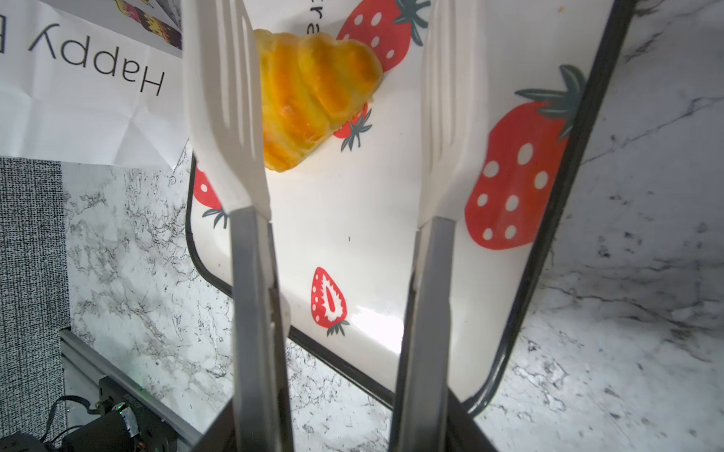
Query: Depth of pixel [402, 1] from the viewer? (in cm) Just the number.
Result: 15.7
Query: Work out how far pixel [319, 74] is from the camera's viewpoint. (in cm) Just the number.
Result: 14.8
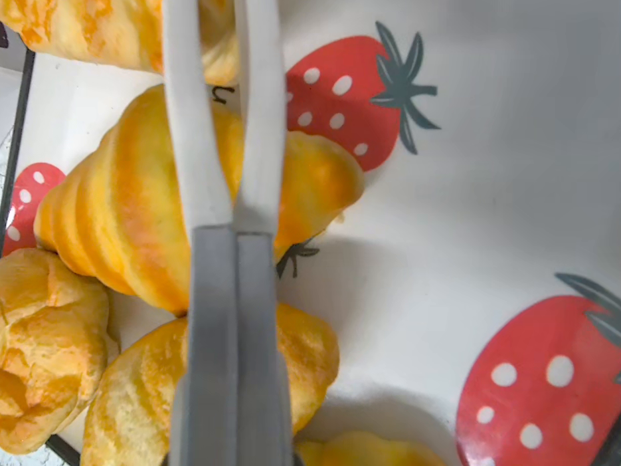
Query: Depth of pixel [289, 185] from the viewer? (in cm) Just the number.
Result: 14.7
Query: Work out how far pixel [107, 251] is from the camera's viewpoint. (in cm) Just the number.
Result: 15.5
